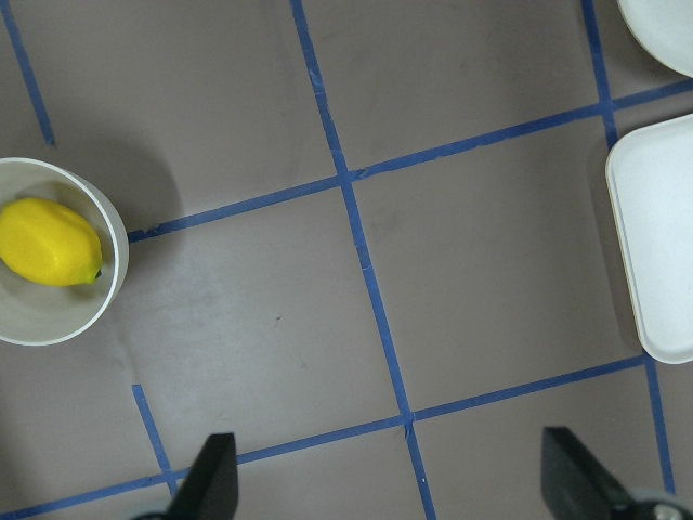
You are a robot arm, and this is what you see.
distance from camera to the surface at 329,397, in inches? About 19.4 in from the camera.
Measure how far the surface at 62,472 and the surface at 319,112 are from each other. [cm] Straight line: 44.1 cm.
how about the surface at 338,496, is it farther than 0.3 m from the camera yes
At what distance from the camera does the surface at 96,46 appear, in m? About 0.435 m from the camera.
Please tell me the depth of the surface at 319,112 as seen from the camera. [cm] 44.4 cm.
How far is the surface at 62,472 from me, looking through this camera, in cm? Estimated at 50.8 cm.
